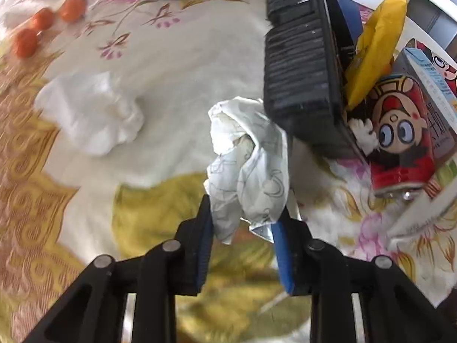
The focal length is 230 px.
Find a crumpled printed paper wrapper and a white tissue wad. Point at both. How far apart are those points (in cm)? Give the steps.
Crumpled printed paper wrapper: pixel (251, 164), depth ≈ 10.1 cm
White tissue wad: pixel (94, 112), depth ≈ 12.1 cm
Offset in the image plane ≈ 10.1 cm
Depth offset = 12.1 − 10.1 = 2.0 cm
Straight-line distance = √(offset in the image plane² + depth offset²) = √(10.1² + 2.0²) = 10.3 cm
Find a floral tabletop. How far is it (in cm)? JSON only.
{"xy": [185, 33], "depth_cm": 20.9}
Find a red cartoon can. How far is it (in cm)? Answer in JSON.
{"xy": [400, 142], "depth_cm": 12.1}
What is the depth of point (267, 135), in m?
0.104
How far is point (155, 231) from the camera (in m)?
0.123
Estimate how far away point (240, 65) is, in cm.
19.3
